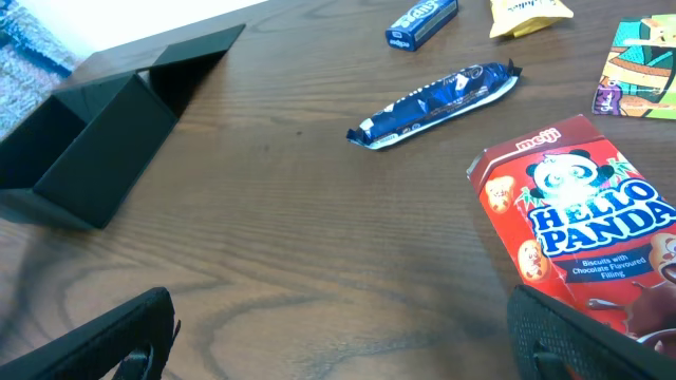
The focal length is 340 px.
The real width of the small blue packet at pixel [475, 86] is roughly 1.2 inches.
The longest visible dimension of the small blue packet at pixel [475, 86] is 5.8 inches.
Relative to the camera, the small blue packet at pixel [475, 86] sits at a depth of 10.7 inches.
The depth of the Hello Panda box is 6.5 inches.
